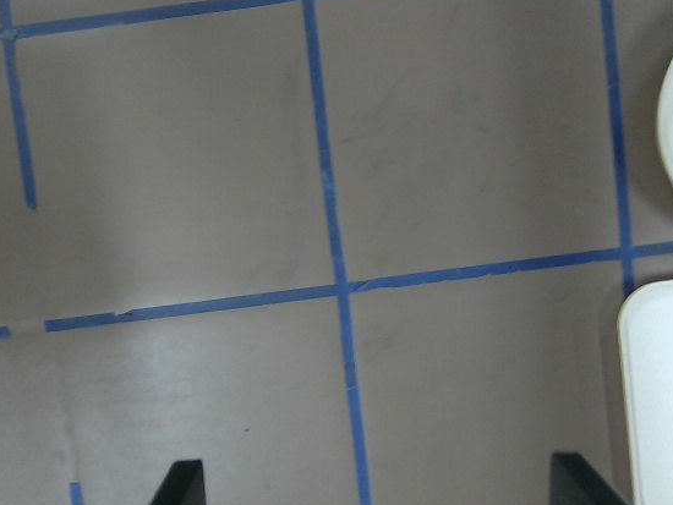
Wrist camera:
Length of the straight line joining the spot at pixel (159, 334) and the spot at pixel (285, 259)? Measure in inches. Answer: About 4.9 in apart.
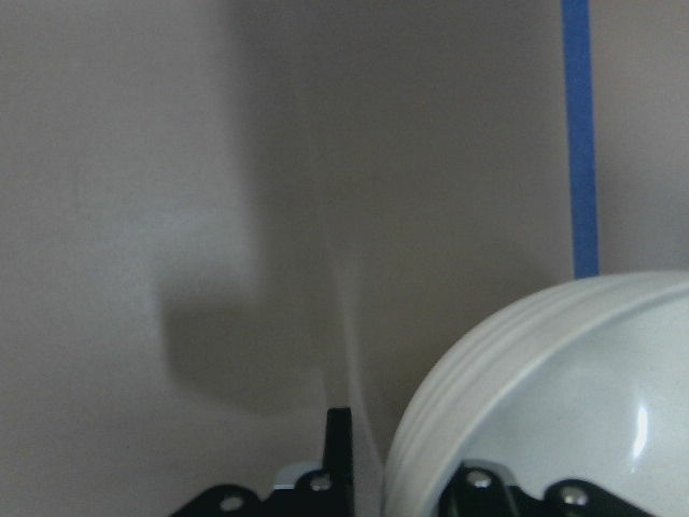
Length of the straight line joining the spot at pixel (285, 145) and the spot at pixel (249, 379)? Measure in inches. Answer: About 3.3 in apart.
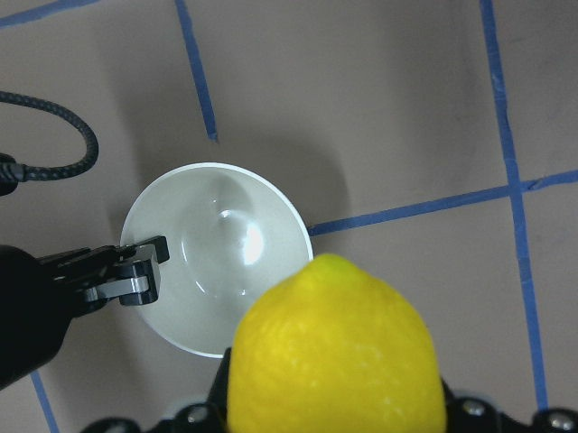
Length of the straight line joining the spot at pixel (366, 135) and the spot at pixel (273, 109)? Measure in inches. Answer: About 3.3 in apart.
